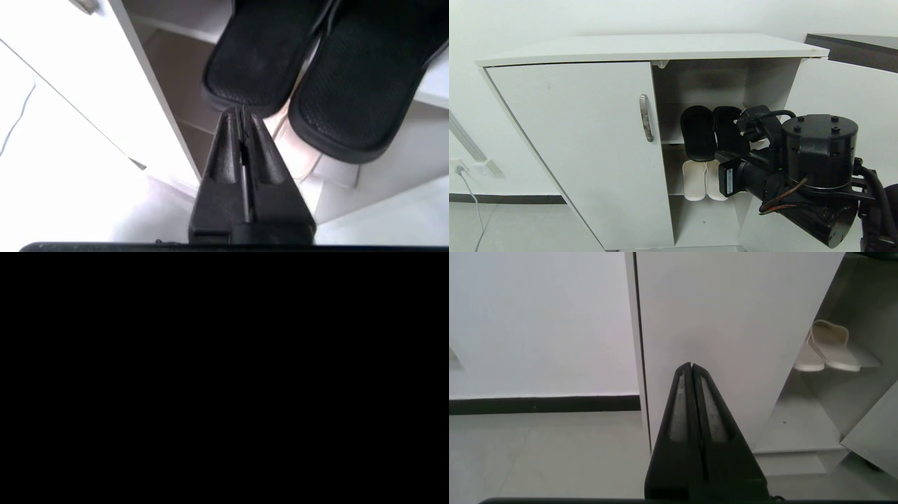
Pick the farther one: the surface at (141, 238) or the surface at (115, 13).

The surface at (141, 238).

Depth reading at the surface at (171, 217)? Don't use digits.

Seventy-three centimetres.

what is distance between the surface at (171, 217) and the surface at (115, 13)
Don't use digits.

Sixty-four centimetres.

